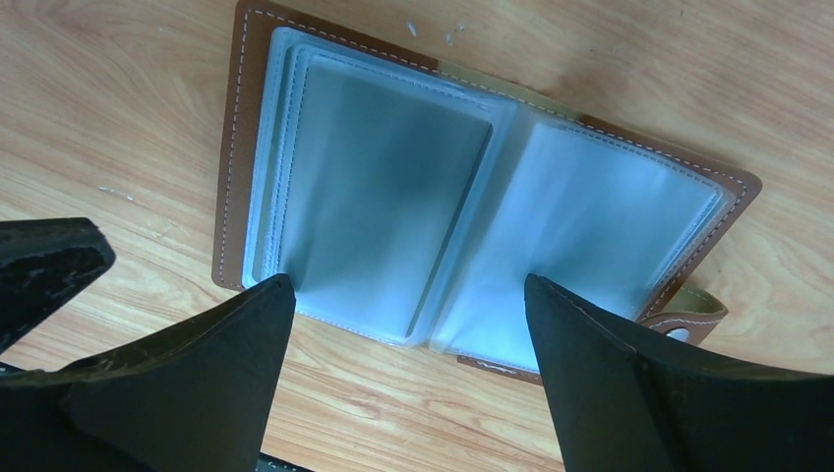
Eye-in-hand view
[request] How far should the hand move laterally to line up with the brown cover at (253, 53)?
[reply] Left by 40 mm
[request] In 3D, how far are the fingertips from the card holder at (421, 186)?
[reply] About 39 mm
[request] The brown cover at (253, 53): how far in front of the fingers, along the direction the hand points?
[reply] About 34 mm
